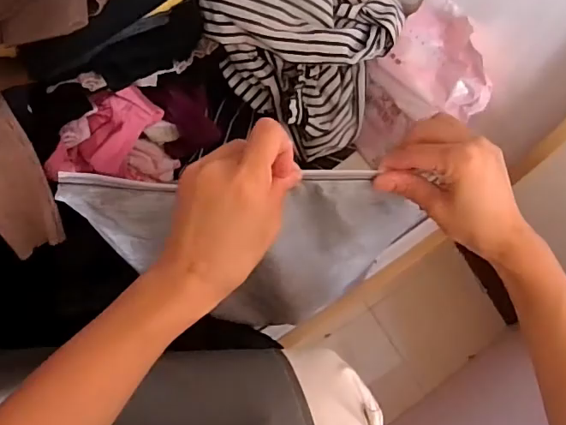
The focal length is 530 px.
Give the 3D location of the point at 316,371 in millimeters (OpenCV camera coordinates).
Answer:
(28, 120, 392)

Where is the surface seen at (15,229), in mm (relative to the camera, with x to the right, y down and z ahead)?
(-294, 22, 536)

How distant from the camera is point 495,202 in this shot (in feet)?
1.113

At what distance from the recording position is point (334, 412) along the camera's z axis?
0.378 meters

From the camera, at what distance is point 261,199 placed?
305 mm

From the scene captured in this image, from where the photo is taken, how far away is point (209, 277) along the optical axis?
1.026 feet

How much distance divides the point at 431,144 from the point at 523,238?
0.093 m

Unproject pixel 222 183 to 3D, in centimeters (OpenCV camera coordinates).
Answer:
(-3.5, -1.7, 30.3)

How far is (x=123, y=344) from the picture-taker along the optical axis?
28.3 cm

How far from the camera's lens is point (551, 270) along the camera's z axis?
329 millimetres

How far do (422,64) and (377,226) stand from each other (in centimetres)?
28.0

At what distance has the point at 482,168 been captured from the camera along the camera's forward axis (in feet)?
1.109

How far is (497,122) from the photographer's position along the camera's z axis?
617 mm

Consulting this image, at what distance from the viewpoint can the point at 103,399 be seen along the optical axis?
273 mm
